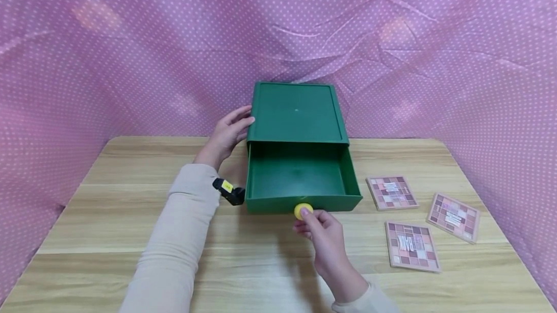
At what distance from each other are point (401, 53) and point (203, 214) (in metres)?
0.556

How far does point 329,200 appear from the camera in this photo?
403mm

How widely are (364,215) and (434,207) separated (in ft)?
0.587

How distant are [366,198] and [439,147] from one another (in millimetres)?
324

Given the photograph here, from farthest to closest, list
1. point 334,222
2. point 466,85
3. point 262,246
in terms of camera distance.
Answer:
1. point 466,85
2. point 262,246
3. point 334,222

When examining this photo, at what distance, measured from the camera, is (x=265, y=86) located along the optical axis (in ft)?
1.769

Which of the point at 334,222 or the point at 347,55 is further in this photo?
the point at 347,55

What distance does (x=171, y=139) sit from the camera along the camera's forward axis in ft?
2.418

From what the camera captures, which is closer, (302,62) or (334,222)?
(334,222)

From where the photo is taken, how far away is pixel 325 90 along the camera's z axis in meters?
0.546

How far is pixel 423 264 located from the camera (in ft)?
1.659

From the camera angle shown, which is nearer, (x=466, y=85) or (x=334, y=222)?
(x=334, y=222)

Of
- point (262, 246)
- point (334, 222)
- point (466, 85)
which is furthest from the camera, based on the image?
point (466, 85)

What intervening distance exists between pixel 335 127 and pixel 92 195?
1.914 feet

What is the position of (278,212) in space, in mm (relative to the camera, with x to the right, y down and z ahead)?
(0, 148, 590)

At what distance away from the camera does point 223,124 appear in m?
0.456

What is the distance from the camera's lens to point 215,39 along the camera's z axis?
51.7 cm

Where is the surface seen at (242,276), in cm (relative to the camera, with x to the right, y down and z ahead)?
(-6.9, 25.8, 49.2)

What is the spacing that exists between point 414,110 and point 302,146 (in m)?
0.407

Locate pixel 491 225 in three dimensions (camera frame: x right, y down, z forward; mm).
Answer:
(503, 181, 560)

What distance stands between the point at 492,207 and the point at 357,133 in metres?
0.413

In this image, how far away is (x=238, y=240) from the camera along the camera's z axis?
0.538 meters

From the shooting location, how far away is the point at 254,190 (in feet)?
1.474
